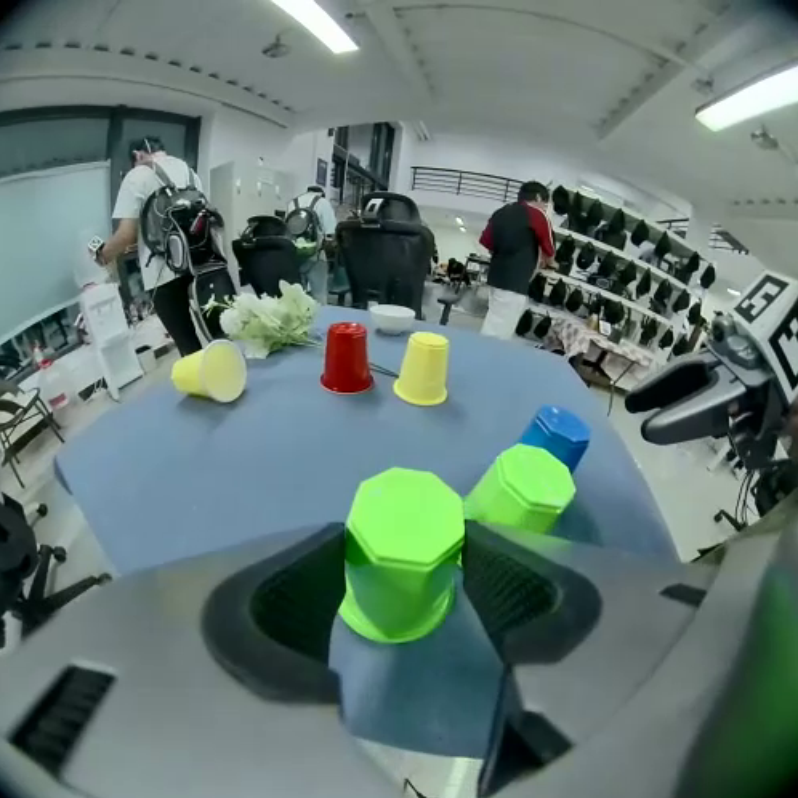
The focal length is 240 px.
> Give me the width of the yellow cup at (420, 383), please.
My estimate is 5.6 centimeters.
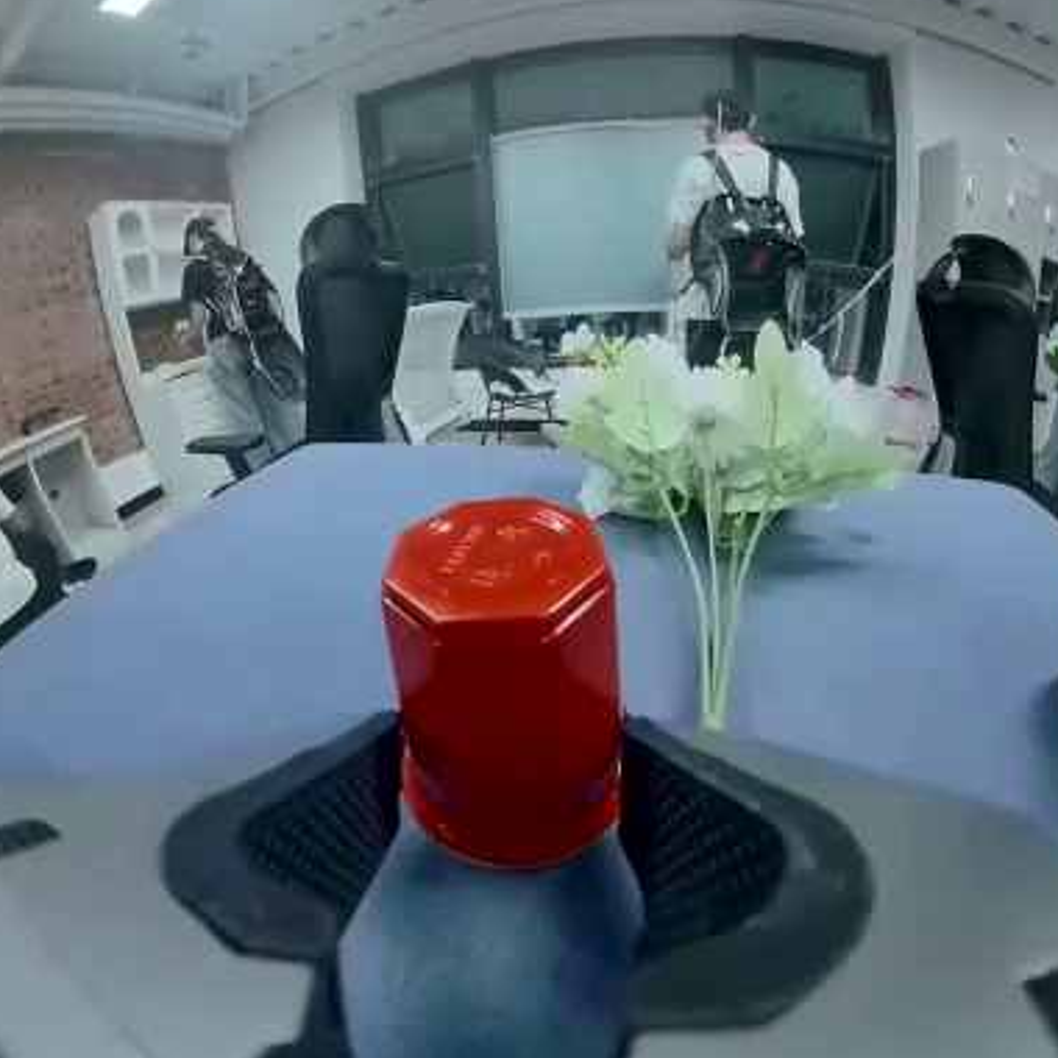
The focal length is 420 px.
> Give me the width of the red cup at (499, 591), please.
My estimate is 4.4 centimeters.
